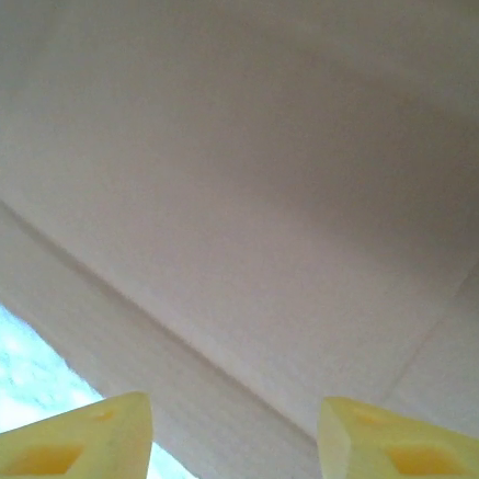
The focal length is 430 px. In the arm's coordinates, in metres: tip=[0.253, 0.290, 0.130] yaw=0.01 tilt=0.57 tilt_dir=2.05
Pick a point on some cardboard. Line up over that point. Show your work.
Cardboard: pixel (285, 171)
Spot straight below the gripper: (307, 340)
Error right in the picture ≈ -0.009 m
Error up in the picture ≈ 0.083 m
Picture right, in the arm's axes = (cos(yaw), sin(yaw)) = (cos(0.01), sin(0.01)) = (1.000, 0.010)
Picture up, in the arm's axes = (-sin(yaw), cos(yaw)) = (-0.010, 1.000)
Move = error right × picture right + error up × picture up = -0.009 × (1.000, 0.010) + 0.083 × (-0.010, 1.000) = (-0.010, 0.083) m
New position = tip + move = (0.253, 0.290) + (-0.010, 0.083) = (0.243, 0.373) m
Distance to move = √((-0.010)² + 0.083²) = 0.084 m
Lined up to begin with (within 0.02 m)? 0.084 ≥ 0.02, so no
